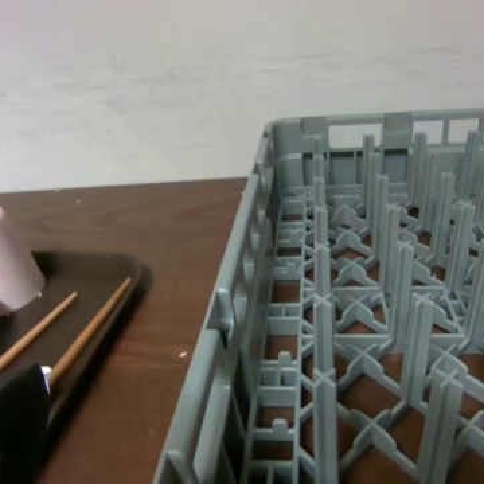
Does reaching the rack at (453, 269) mean moving the hand left or right?
a. right b. left
=> a
The rack at (453, 269): how far in front of the fingers, along the direction the hand points?
a. 24 cm b. 67 cm c. 14 cm d. 40 cm
=> a
